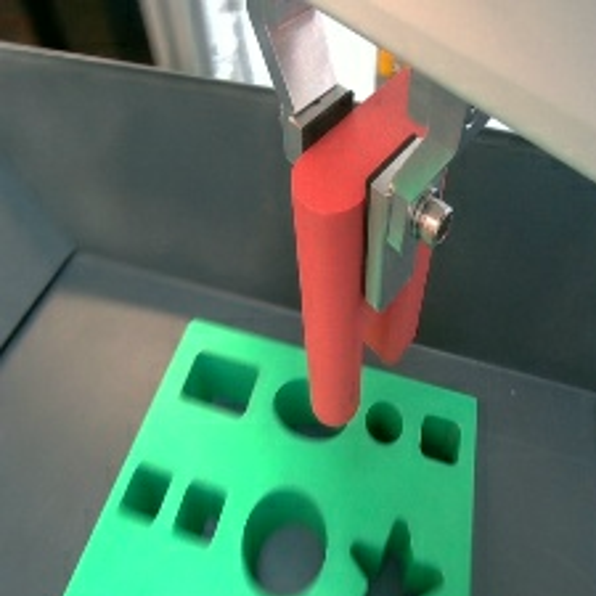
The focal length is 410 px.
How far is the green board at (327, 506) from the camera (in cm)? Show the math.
Actual size ~ 23.1 cm
Edge pixels: (111, 499), (471, 512)
Size in the image = sqrt((471 - 111)**2 + (512 - 499)**2) = 360 px
Depth = focal length * actual size / size in the image = 410 * 23.1 / 360 = 26.3 cm
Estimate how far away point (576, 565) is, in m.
0.294
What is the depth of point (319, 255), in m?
0.124
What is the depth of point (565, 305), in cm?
33.1
